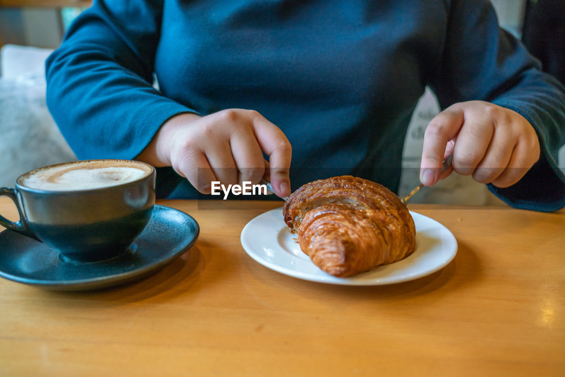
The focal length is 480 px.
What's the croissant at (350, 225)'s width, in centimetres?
10.3 cm
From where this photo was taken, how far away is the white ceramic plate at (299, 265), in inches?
13.7 in
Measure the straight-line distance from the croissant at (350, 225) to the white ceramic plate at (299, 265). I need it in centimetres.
4.8 cm
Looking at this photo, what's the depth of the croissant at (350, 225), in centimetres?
35.1 cm
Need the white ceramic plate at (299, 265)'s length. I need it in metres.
0.163 m
